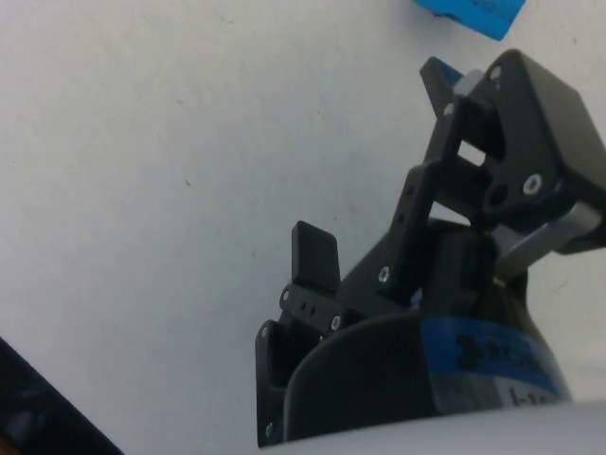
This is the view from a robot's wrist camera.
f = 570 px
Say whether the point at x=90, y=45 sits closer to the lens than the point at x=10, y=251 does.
yes

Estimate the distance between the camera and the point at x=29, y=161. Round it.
48 centimetres

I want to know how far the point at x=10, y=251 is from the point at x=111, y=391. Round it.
19 centimetres

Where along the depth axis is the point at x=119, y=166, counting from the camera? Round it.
47 centimetres

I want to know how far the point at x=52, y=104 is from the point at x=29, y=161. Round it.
6 centimetres

